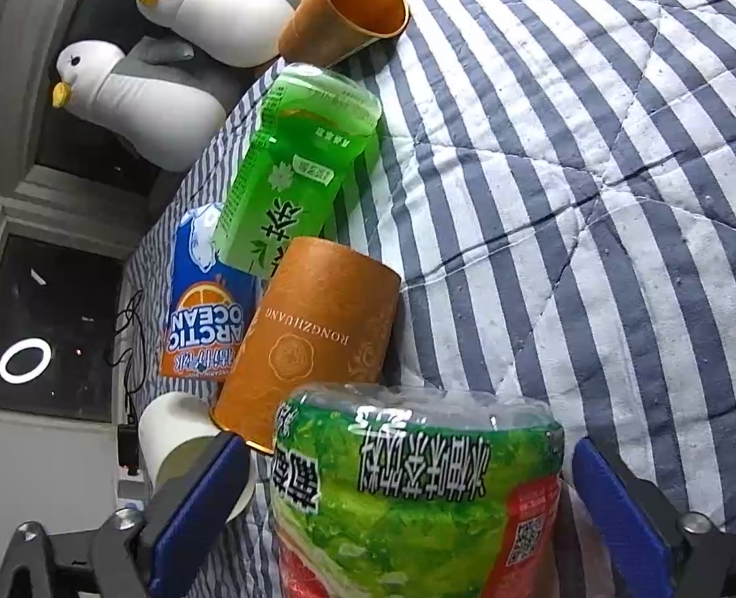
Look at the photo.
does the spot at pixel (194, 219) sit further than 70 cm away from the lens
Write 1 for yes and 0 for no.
0

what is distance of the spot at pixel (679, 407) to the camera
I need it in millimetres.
Roughly 94 mm.

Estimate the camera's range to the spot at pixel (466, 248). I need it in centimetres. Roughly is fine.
That's 17 cm.

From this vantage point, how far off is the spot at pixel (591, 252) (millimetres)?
I'd estimate 128 mm.

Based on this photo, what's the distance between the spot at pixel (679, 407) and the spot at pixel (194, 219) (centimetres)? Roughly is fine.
About 30 cm.

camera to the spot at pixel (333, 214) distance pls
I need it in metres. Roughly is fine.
About 0.25 m.

